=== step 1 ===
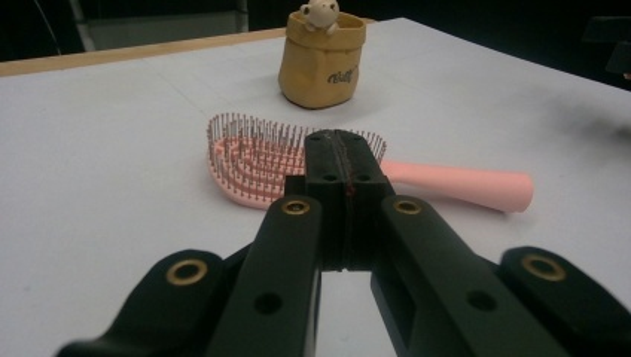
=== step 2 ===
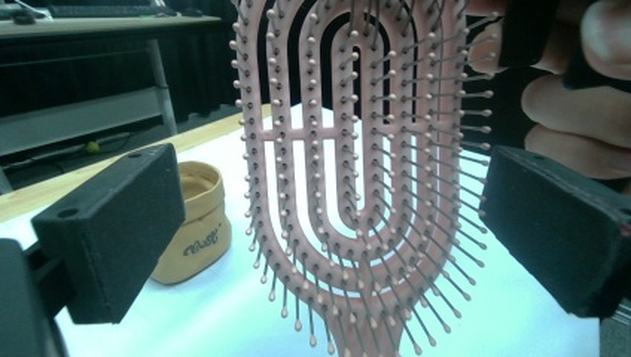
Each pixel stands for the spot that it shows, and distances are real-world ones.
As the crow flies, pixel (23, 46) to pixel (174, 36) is 44 cm.
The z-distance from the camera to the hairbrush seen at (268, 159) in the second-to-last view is 23 cm.
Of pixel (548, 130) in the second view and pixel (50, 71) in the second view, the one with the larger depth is pixel (50, 71) in the second view.
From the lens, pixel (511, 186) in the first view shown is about 22 cm away.
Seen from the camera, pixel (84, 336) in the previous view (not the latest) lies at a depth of 14 cm.
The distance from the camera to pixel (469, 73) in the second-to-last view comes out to 47 cm.
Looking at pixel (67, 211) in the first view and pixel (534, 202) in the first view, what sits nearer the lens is pixel (67, 211) in the first view.
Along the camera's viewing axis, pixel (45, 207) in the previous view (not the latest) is 19 cm out.
